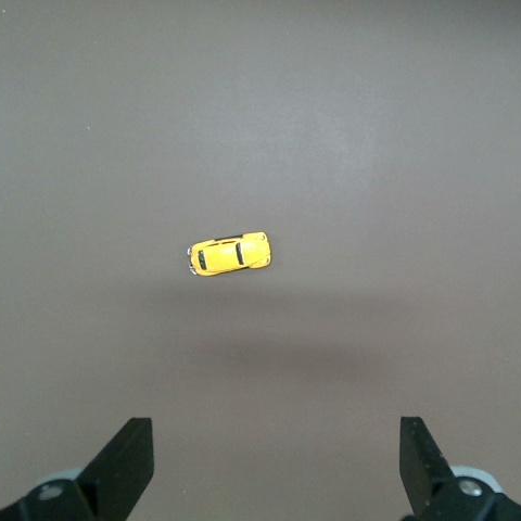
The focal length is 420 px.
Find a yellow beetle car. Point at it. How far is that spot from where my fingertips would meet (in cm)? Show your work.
Where the fingertips would meet: at (277, 424), depth ≈ 16.4 cm
Yellow beetle car: at (239, 252), depth ≈ 54.0 cm
Ahead = object depth - fingertip depth = 54.0 - 16.4 = 37.6 cm
Right of the fingertips ≈ -7.3 cm
Down from the fingertips ≈ -7.9 cm
Distance = √(ahead² + right² + down²) = √(37.6² + (-7.3)² + (-7.9)²) = 39.1 cm
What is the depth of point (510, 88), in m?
0.545
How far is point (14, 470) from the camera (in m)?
0.611
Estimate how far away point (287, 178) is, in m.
0.557
